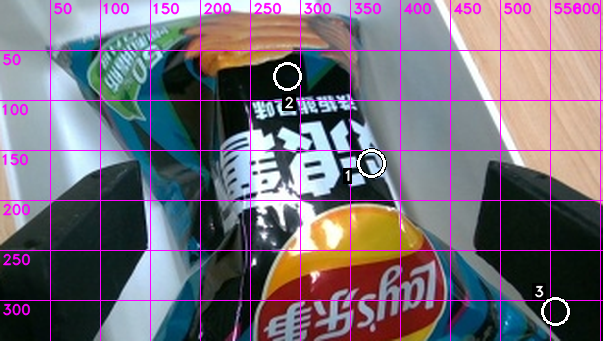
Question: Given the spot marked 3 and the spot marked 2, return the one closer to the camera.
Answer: Between the spot marked 3 and the spot marked 2, the lens is nearest to the spot marked 3.

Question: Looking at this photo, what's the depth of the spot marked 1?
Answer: The image puts the spot marked 1 at a depth of 115 mm.

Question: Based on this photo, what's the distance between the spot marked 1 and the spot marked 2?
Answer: The straight-line distance between the spot marked 1 and the spot marked 2 is 37 mm.

